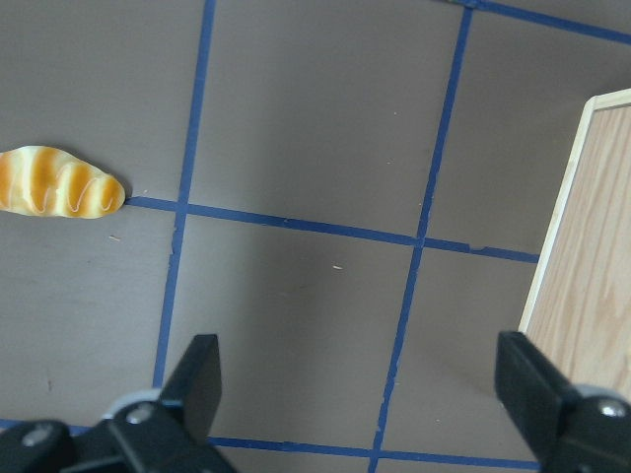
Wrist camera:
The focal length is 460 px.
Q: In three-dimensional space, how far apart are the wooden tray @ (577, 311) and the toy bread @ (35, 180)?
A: 48.9 cm
